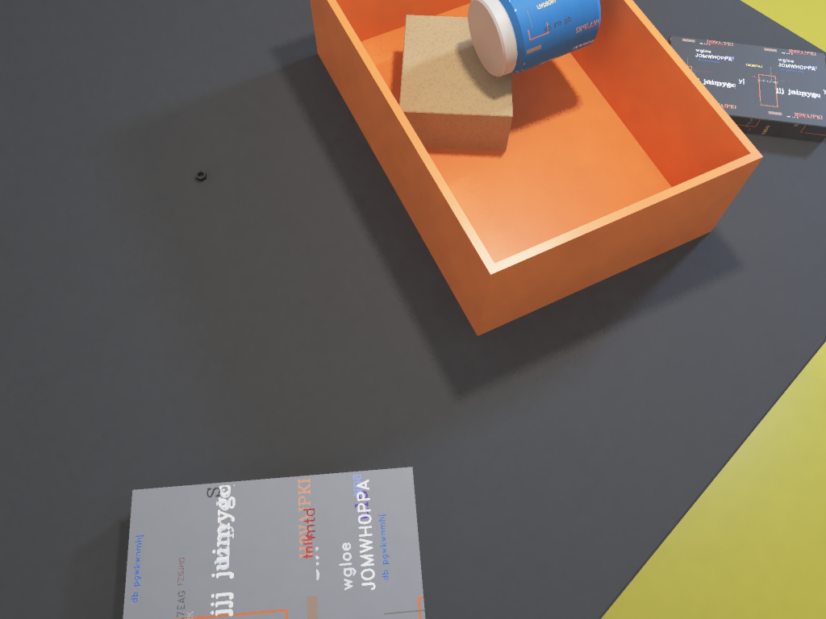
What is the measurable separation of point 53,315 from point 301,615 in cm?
36.1

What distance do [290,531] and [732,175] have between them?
0.466 m

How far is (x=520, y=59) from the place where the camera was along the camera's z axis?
0.702 m

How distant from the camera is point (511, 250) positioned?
725 mm

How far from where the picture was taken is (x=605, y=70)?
78.4 cm

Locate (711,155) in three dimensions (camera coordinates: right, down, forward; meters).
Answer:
(0.271, -0.140, 0.680)

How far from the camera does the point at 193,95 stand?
80.9 centimetres

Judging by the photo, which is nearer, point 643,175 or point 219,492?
point 219,492

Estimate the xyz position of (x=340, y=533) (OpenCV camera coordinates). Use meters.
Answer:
(-0.056, 0.175, 0.584)

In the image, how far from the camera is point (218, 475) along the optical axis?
63.3 centimetres

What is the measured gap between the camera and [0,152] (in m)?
0.774

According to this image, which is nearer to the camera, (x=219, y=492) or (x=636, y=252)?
(x=219, y=492)

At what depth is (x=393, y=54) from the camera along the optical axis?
2.729 feet

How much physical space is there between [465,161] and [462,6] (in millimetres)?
219

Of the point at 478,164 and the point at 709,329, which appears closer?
the point at 709,329

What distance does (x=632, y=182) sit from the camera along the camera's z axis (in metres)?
0.760

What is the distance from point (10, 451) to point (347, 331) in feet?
0.997
